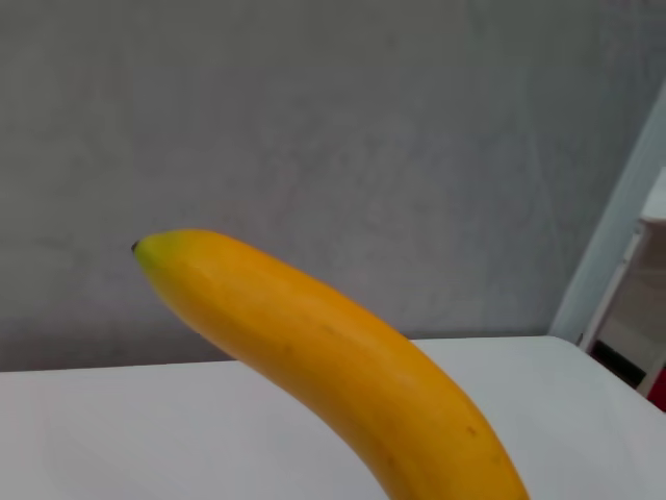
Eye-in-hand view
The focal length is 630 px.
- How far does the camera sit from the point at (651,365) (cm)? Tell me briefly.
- Its depth is about 204.9 cm.
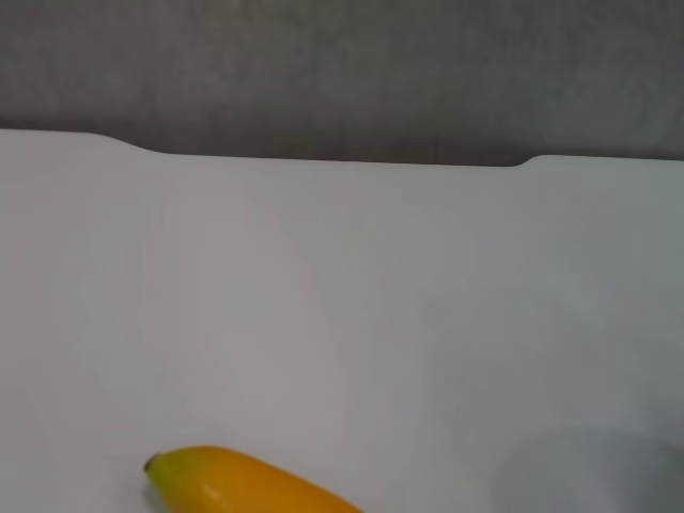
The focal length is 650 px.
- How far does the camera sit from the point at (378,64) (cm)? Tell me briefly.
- Its depth is about 51.3 cm.
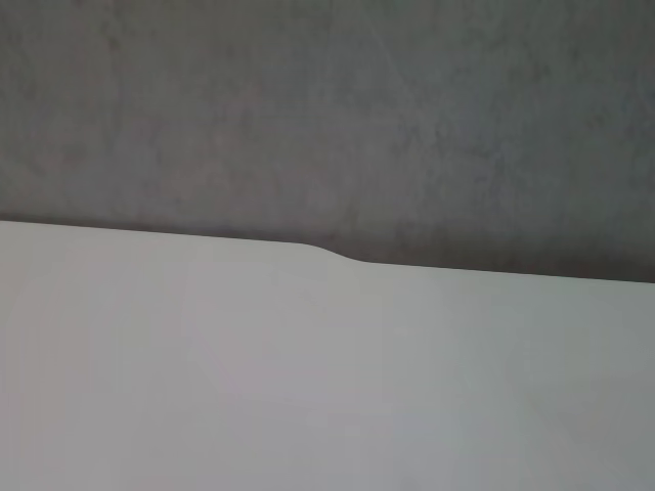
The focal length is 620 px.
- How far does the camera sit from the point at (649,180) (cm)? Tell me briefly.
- Its depth is about 54.4 cm.
